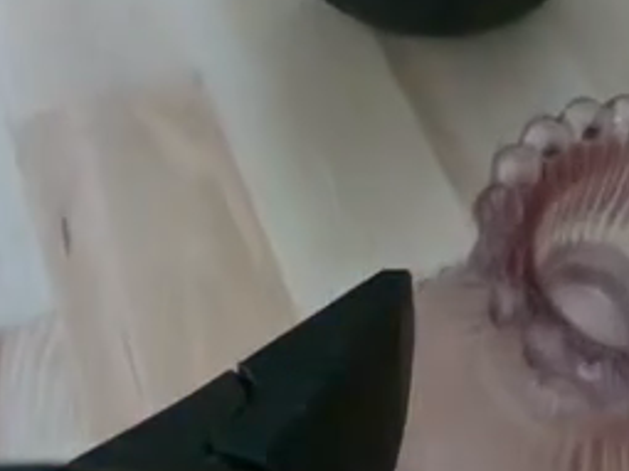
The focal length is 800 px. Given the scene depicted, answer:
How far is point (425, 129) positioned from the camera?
0.201 metres

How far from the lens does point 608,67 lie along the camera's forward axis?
0.206 meters

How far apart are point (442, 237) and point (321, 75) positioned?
5.5cm

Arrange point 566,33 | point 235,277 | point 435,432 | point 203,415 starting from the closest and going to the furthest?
point 203,415 → point 435,432 → point 235,277 → point 566,33

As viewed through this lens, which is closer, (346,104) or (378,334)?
(378,334)

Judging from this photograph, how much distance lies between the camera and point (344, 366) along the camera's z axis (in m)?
0.079

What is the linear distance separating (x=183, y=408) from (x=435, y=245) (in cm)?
12.1

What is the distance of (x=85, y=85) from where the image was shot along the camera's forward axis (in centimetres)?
21.2

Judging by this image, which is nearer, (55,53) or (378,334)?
(378,334)

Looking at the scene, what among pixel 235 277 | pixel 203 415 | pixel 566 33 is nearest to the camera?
pixel 203 415

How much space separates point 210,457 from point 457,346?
4.57 inches

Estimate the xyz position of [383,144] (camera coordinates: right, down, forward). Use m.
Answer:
(0.017, -0.023, 0.200)

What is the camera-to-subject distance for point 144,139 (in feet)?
0.671

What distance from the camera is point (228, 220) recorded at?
0.194 m

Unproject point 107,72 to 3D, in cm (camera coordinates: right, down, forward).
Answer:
(-5.0, -4.1, 21.3)

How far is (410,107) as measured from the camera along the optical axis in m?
0.204

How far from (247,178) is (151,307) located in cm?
3.6

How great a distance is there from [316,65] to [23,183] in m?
0.073

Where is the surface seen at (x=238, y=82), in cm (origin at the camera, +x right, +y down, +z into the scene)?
(-1.8, -3.9, 21.0)

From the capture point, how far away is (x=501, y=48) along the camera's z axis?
0.210 meters

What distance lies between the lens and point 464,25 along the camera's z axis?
0.649ft

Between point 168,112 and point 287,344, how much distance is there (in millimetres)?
133

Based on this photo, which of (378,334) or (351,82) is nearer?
(378,334)
